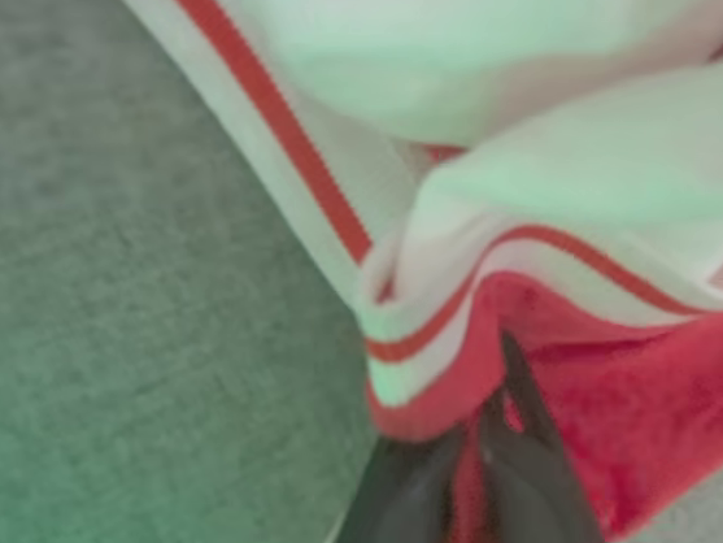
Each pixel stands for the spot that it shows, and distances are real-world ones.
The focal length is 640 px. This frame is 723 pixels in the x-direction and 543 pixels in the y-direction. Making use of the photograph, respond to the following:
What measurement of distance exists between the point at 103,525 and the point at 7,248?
0.040m

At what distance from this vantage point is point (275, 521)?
0.332 feet

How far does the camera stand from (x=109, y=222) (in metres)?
0.090

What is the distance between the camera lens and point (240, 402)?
3.81 inches

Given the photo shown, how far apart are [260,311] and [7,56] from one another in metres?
0.045

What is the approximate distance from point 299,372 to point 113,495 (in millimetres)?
29

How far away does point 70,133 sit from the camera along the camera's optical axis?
0.087 m

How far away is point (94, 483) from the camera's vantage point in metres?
0.095

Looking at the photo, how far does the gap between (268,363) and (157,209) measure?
26mm

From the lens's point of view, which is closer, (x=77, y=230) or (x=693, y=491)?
(x=77, y=230)

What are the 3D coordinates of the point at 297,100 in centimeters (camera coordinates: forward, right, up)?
(8.6, -0.8, 2.3)

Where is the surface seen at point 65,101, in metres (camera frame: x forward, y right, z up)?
(0.087, -0.037, 0.022)

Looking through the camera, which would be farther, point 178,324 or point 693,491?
point 693,491

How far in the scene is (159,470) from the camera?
0.096m

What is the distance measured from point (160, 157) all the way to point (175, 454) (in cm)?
4.1

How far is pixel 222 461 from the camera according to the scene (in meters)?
0.098

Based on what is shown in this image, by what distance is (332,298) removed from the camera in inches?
3.85

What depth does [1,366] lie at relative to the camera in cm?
9.0

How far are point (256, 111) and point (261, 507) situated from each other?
58 millimetres

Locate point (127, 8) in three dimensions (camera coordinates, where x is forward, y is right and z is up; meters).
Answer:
(0.086, -0.030, 0.034)

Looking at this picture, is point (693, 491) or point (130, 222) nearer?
point (130, 222)
